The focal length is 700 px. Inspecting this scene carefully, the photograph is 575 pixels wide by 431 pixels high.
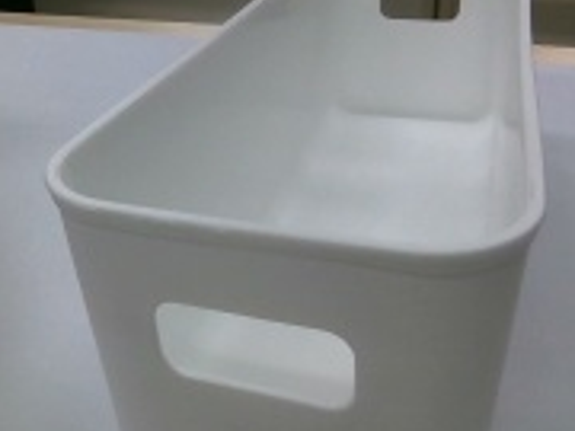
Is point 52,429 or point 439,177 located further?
point 439,177

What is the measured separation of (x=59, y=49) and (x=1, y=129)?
142mm

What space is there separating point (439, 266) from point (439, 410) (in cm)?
3.4

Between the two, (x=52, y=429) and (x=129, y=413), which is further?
(x=52, y=429)

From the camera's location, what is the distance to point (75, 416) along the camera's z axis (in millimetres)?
212

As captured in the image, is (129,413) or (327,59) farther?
(327,59)

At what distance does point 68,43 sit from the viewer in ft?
1.704

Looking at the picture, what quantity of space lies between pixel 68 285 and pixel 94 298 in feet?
0.414

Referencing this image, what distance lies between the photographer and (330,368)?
0.231 meters

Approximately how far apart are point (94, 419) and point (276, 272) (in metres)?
0.115

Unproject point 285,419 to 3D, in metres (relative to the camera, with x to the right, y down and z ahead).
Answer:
(-0.001, 0.043, 0.151)

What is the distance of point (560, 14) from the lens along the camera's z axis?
149.1 cm

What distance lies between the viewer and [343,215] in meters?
0.305

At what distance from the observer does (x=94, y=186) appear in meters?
0.160

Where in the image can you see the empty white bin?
(301, 231)

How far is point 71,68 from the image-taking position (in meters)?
0.475

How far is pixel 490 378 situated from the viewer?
13.8 centimetres

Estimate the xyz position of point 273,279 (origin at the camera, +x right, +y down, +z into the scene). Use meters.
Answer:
(-0.003, 0.011, 0.127)
